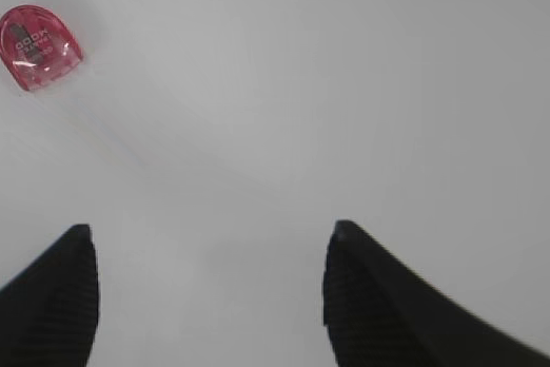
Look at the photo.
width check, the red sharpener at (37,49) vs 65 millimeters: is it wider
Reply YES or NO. NO
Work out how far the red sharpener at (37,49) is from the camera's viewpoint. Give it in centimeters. 27 centimeters
